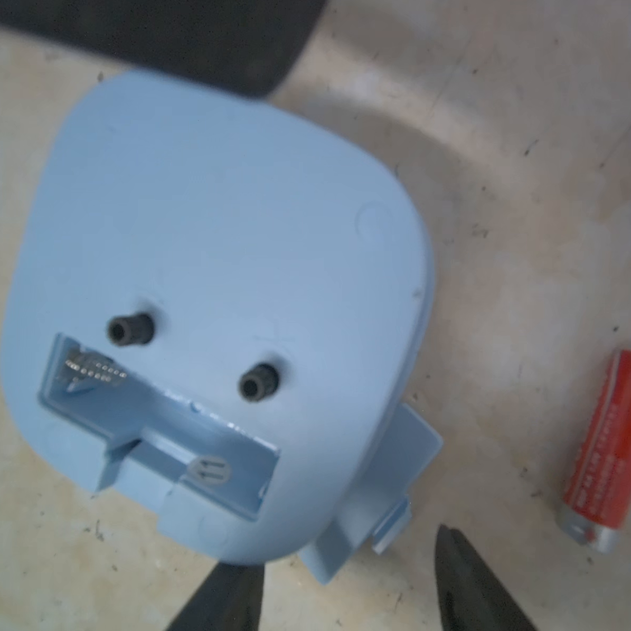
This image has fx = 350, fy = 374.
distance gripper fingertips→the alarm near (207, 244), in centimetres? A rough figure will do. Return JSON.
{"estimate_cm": 8}

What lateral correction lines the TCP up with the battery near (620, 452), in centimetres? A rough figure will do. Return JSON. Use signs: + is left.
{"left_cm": -6}

